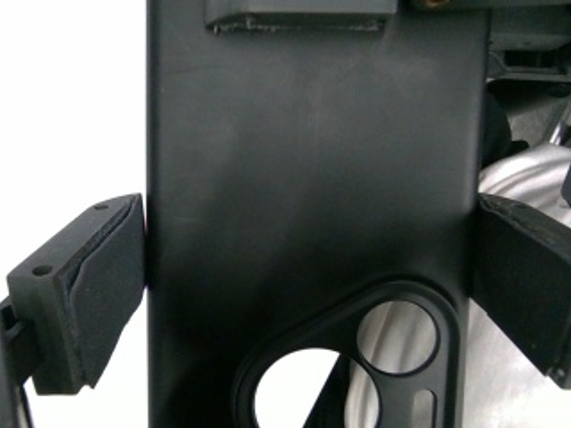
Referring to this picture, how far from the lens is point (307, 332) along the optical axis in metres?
0.09

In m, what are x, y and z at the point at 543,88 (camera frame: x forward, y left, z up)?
(0.371, -0.246, 0.120)

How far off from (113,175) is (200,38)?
106 mm

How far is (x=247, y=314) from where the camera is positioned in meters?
0.09

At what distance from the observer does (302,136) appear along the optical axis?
80 mm

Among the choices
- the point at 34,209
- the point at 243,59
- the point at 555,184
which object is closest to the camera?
the point at 243,59

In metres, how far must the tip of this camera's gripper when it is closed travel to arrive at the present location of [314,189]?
0.03

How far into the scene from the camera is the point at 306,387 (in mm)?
214

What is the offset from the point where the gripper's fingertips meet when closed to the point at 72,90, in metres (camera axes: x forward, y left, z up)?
(0.041, 0.095, 0.057)

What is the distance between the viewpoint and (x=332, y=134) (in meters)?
0.08

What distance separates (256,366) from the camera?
3.45 inches

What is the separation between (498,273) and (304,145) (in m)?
0.05

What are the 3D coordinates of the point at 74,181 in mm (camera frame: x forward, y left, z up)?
(159, 88, 14)

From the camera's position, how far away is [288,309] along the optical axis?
86 millimetres

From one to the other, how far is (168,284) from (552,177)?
0.33m

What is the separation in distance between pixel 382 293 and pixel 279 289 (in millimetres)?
23

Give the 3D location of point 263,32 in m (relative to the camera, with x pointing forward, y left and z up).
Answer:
(0.077, 0.004, 0.036)

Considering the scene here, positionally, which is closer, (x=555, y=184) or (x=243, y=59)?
(x=243, y=59)

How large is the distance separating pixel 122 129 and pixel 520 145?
366mm

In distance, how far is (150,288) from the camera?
0.09 meters

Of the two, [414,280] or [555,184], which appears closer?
[414,280]

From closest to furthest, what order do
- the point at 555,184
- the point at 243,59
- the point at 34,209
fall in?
the point at 243,59 → the point at 34,209 → the point at 555,184

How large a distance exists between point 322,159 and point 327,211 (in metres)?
0.01

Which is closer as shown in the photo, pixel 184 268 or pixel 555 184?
pixel 184 268

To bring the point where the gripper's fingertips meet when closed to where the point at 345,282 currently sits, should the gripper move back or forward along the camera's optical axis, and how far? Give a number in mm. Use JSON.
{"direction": "back", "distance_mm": 27}

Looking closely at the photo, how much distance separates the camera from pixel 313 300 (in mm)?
86

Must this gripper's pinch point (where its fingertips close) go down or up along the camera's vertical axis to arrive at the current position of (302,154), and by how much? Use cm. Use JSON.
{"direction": "up", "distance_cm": 1.9}
